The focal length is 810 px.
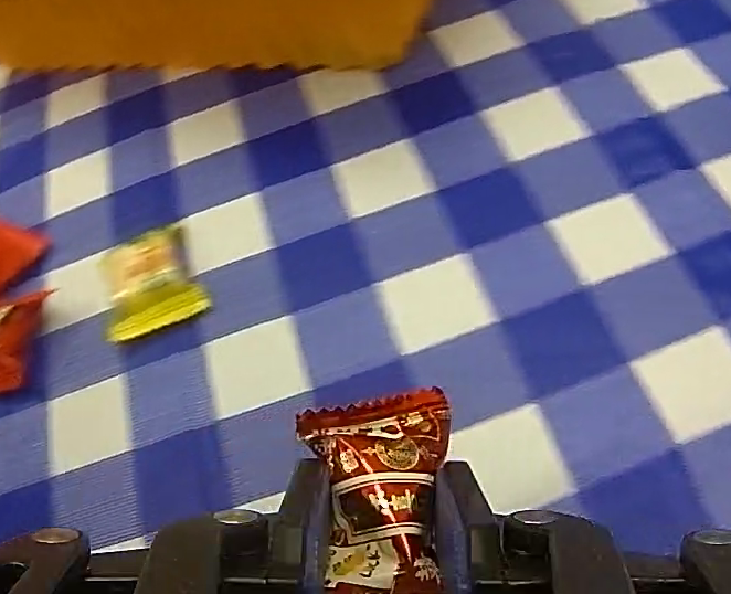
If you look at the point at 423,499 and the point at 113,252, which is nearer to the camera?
the point at 423,499

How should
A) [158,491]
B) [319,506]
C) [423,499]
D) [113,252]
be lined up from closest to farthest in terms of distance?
[319,506] → [423,499] → [158,491] → [113,252]

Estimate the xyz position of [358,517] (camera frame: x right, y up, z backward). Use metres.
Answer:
(-0.001, -0.037, -0.134)

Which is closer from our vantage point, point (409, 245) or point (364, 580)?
point (364, 580)

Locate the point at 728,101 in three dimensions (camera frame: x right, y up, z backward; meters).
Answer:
(0.124, 0.067, -0.259)

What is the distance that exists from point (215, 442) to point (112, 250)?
0.092 m

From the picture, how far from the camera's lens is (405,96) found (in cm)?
29.3

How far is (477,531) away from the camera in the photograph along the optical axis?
0.327 ft

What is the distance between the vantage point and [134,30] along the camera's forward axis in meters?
0.318

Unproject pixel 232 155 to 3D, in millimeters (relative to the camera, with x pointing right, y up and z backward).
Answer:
(-49, 52, -296)

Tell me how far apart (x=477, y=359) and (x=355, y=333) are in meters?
0.037

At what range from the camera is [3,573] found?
0.081 meters

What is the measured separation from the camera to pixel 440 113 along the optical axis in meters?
0.285

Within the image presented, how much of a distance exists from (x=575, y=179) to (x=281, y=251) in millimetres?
96

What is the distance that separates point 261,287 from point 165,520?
3.10 inches

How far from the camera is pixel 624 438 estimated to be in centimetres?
19.8

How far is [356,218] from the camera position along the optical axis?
0.263m

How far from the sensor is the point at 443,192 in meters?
0.261

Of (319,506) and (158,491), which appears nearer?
(319,506)

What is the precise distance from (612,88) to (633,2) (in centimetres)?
5.5

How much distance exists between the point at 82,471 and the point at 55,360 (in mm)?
45

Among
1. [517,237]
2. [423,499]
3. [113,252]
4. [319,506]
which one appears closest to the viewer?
[319,506]

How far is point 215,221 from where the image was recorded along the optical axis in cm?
27.6
